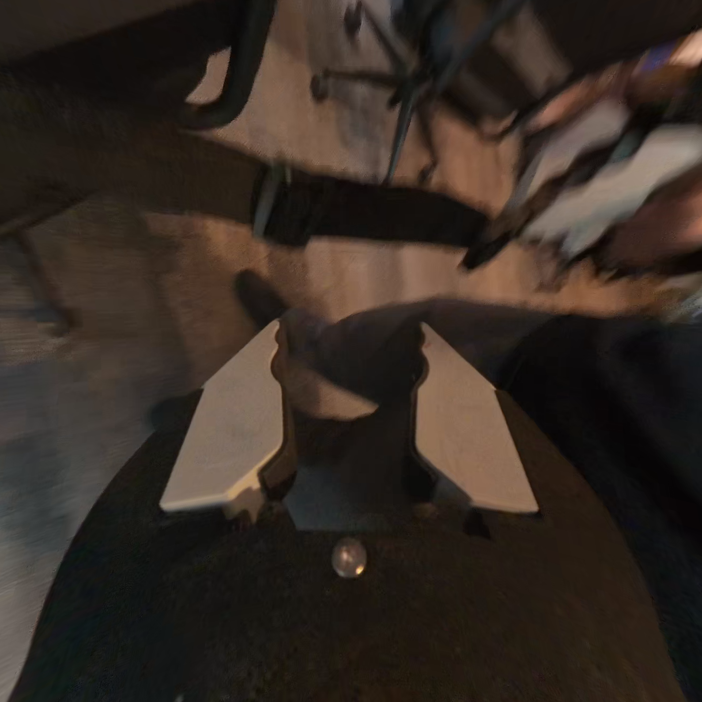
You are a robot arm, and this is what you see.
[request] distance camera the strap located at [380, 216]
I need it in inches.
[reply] about 5.3 inches
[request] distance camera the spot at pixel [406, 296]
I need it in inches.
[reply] about 52.7 inches
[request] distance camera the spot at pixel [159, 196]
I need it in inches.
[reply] about 4.4 inches
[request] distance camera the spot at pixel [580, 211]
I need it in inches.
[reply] about 6.2 inches
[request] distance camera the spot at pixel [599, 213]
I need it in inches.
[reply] about 6.2 inches
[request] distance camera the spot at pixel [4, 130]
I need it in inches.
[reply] about 4.2 inches
